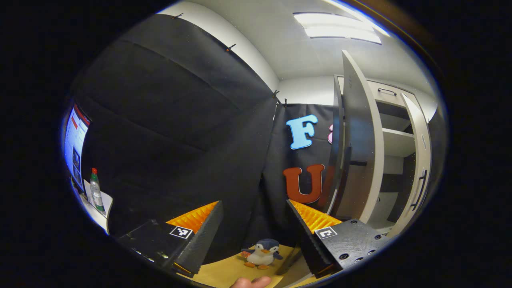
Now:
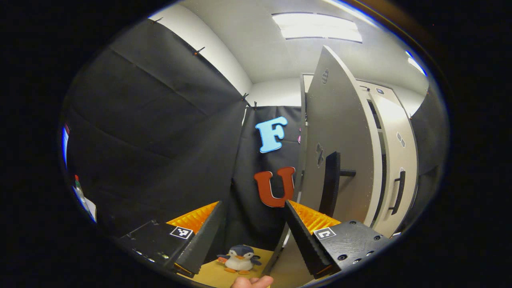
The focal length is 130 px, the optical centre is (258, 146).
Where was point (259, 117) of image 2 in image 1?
[289, 114]
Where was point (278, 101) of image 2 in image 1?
[308, 99]
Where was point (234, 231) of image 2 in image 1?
[256, 225]
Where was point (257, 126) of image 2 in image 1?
[287, 123]
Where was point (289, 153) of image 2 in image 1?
[319, 151]
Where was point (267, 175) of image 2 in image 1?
[296, 171]
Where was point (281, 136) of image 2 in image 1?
[311, 133]
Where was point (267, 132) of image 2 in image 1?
[298, 129]
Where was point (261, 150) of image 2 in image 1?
[292, 147]
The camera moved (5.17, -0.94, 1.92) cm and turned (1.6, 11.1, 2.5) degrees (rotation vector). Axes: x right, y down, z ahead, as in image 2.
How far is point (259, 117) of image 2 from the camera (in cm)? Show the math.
Same point in image 1: (289, 114)
Lens distortion: too large to triangulate
Estimated depth ≈ 141.8 cm
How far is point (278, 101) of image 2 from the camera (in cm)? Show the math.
Same point in image 1: (308, 99)
Lens distortion: too large to triangulate
Estimated depth ≈ 205.3 cm
